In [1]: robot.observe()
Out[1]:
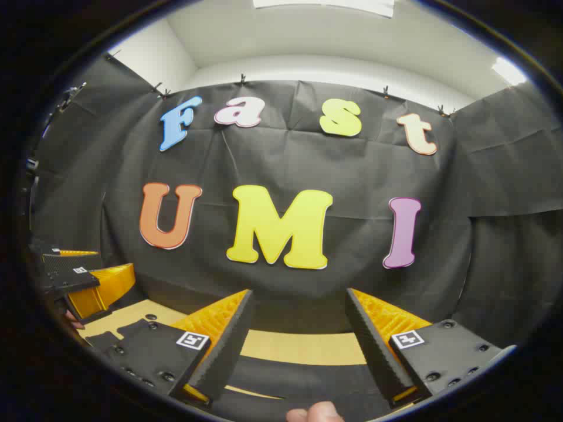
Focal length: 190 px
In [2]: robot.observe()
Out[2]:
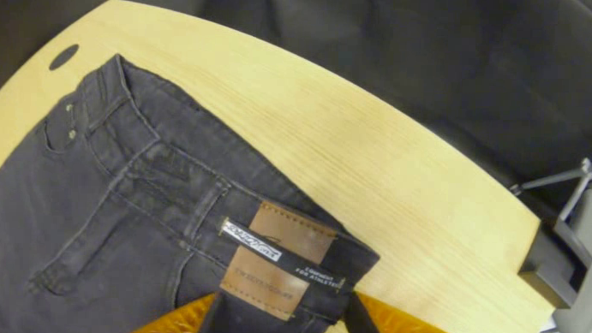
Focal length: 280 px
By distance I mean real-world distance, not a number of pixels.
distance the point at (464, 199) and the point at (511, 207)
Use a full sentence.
The distance separating the point at (464, 199) and the point at (511, 207) is roughly 1.8 in.
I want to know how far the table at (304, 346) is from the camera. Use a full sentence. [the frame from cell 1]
The distance from the camera to the table at (304, 346) is 19.1 in.
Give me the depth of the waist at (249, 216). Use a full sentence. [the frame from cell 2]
The camera depth at the waist at (249, 216) is 5.8 in.
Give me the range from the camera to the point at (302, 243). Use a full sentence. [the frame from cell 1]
Seen from the camera, the point at (302, 243) lies at a depth of 23.8 in.
